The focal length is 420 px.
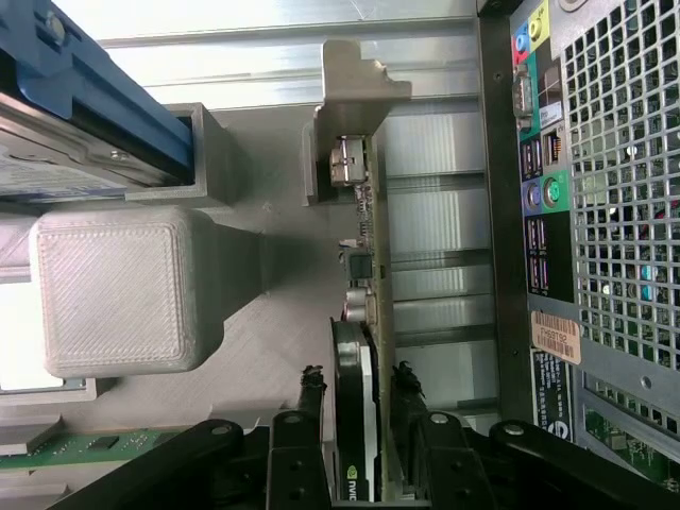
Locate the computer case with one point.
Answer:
(606, 213)

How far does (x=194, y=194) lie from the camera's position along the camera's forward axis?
0.555ft

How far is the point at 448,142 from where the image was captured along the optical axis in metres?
0.215

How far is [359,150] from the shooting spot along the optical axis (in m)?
0.130

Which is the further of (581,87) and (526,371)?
(526,371)

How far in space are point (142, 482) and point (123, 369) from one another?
26 mm

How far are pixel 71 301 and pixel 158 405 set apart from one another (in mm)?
163

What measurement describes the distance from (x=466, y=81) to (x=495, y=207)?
69 millimetres

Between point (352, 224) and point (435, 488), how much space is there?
0.484 ft

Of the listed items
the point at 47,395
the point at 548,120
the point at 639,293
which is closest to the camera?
the point at 639,293

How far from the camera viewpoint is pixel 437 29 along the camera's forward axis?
21.3cm

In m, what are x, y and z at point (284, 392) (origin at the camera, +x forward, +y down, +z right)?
(0.211, 0.067, -0.028)

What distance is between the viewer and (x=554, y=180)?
17.3 centimetres

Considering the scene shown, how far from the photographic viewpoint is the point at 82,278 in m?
0.068

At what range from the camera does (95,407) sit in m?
0.208

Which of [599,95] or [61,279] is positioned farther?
[599,95]

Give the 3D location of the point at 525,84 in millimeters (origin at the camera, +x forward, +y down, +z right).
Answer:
(183, -78, 82)

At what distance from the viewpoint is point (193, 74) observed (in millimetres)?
211

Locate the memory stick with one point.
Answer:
(85,444)
